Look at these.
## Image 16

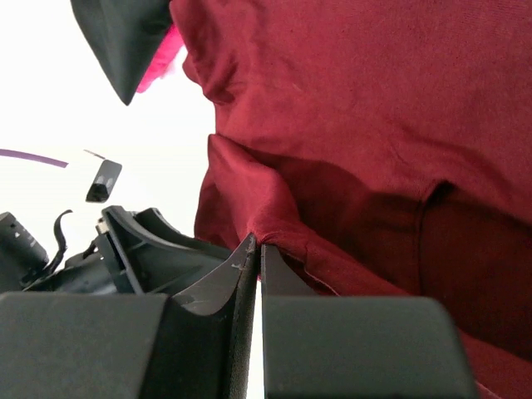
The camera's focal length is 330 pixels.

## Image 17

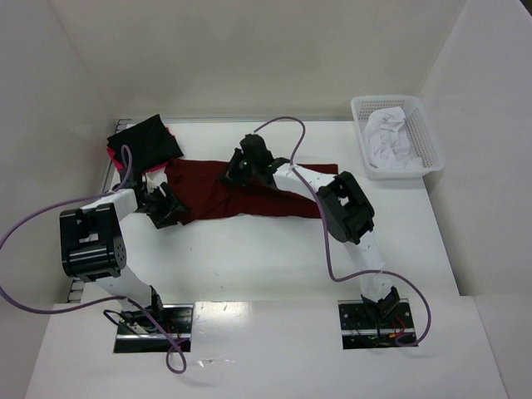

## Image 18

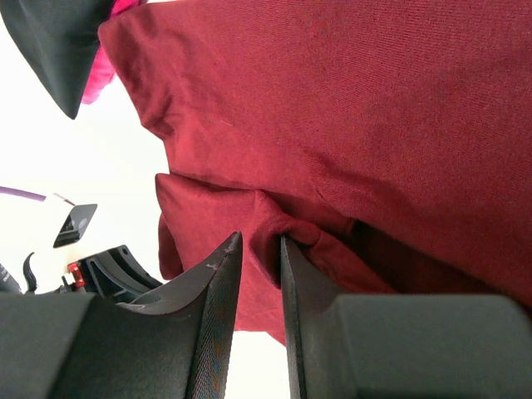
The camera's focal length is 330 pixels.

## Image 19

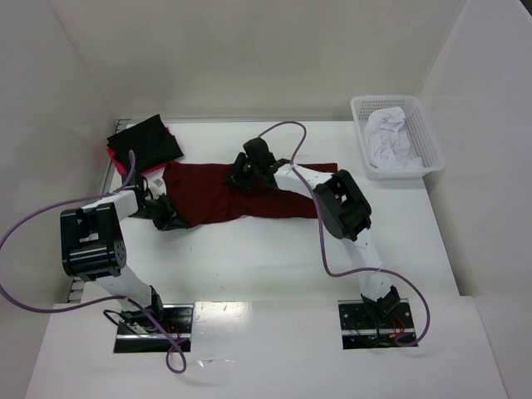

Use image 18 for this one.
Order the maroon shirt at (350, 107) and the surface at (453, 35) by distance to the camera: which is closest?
The surface at (453, 35).
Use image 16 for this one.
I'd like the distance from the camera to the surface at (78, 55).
0.445 m.
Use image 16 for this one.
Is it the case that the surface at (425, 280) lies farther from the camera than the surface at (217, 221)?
No.
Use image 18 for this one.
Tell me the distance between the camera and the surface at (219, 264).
0.104 m.
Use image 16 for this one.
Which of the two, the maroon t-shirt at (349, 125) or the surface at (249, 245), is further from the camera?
The maroon t-shirt at (349, 125).
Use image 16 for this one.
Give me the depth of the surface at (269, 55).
0.226 m.
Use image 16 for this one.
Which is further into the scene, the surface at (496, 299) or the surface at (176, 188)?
The surface at (176, 188).
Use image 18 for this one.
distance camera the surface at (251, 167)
0.193 m.
